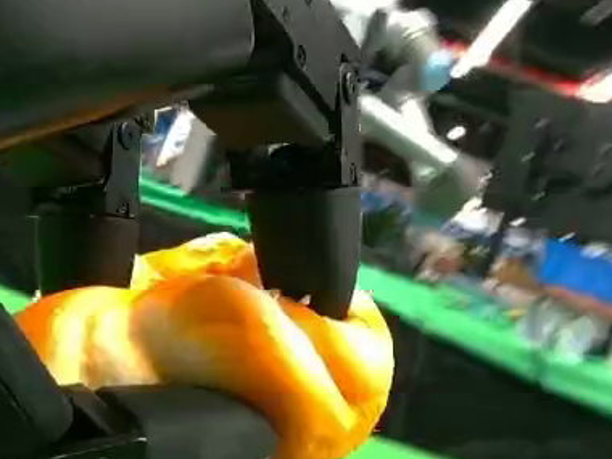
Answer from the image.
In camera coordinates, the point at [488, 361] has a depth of 94.4 centimetres.
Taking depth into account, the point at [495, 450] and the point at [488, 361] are 13.2 centimetres apart.
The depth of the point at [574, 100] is 231.1 centimetres.
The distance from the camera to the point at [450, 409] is 94.2 centimetres.
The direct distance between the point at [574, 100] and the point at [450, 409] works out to 171.5 centimetres.
